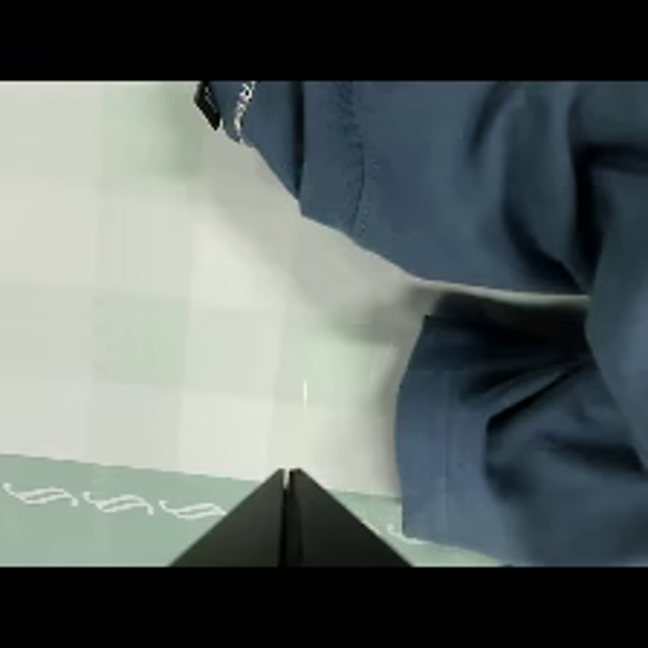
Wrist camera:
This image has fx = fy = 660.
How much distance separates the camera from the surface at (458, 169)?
about 24.1 cm
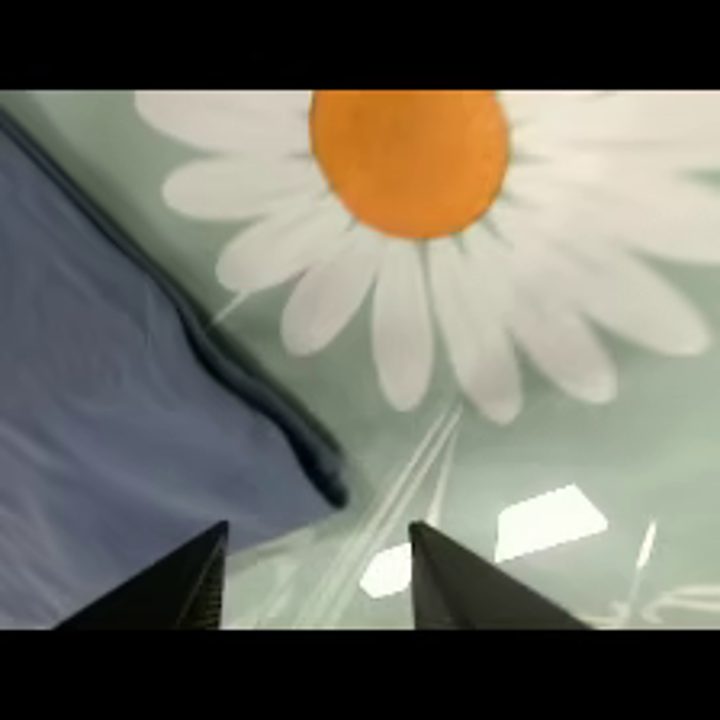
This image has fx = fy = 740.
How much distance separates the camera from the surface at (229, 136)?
about 18.7 cm
